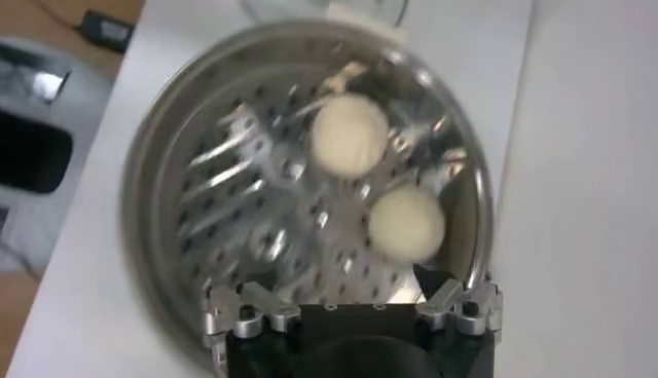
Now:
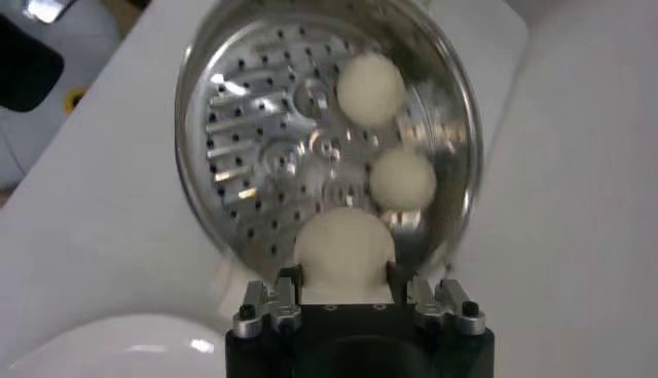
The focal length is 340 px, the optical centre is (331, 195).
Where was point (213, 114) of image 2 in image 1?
[183, 214]
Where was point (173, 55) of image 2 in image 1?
hidden
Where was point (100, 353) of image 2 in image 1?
out of view
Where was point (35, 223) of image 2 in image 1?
[57, 336]
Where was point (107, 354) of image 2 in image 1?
out of view
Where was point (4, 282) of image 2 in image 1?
out of view
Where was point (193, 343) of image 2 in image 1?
out of view
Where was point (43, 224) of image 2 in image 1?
[65, 335]
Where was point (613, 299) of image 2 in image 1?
out of view
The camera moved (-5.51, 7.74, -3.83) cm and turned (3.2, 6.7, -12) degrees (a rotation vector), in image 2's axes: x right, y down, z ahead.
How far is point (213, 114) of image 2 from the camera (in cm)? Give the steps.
Same point in image 1: (183, 214)
Lens distortion: small
Corrected for the turn = (183, 214) rotated by (-3.2, -6.7, 12) degrees = (130, 197)
Shift in x = 130 − 213 = -83 px
Pixels from centre = 130 − 331 = -201 px
Depth = (focal length × move right − pixels from centre × move ahead) / shift = (340 × (-5.51) − (-201) × (-3.83)) / (-83) = (-1873.4 − 769.83) / (-83) = -2643.23 / (-83) = 31.8 cm
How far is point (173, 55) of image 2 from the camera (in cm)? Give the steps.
Same point in image 1: hidden, so can't triangulate
Depth ≈ 45.1 cm
